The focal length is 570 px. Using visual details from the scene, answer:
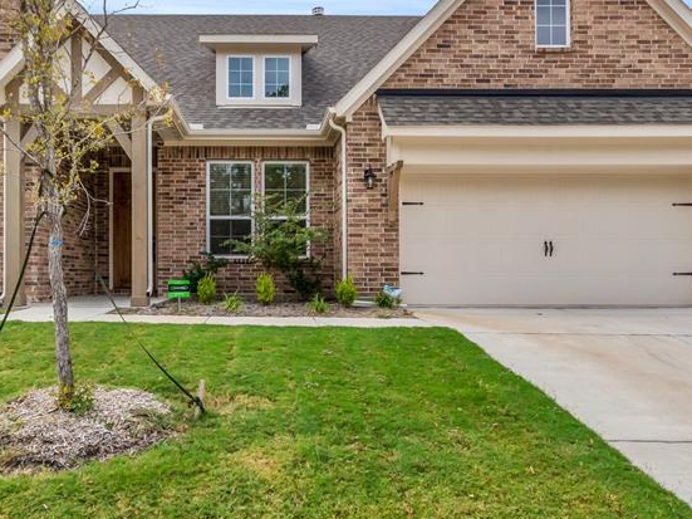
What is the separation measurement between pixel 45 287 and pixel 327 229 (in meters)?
5.30

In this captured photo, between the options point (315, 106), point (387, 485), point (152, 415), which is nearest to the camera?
point (387, 485)

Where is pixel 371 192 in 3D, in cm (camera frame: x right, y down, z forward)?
(38, -116, 1012)

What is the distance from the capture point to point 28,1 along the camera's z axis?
12.4 feet

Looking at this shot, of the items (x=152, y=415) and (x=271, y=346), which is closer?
(x=152, y=415)

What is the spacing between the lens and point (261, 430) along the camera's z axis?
3990 mm

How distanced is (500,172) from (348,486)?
8.14m

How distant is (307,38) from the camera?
12.0m

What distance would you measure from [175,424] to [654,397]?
4190 mm

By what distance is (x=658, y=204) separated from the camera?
10.9 m

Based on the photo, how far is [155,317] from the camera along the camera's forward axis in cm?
792

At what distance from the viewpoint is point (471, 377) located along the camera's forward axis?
5.47 m

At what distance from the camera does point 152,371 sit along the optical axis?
16.7ft

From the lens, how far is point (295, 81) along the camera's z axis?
12066 millimetres

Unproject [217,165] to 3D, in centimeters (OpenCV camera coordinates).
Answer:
(-263, -189, 1121)

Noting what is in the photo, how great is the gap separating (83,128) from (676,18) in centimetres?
1086

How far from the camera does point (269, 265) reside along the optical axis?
35.8ft

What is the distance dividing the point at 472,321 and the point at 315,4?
1203 cm

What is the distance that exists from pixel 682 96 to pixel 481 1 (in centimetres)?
394

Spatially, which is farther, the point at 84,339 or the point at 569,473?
the point at 84,339

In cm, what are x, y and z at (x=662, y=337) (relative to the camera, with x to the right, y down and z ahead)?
(398, 101, 783)

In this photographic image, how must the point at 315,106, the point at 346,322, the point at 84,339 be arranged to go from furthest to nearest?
the point at 315,106 → the point at 346,322 → the point at 84,339
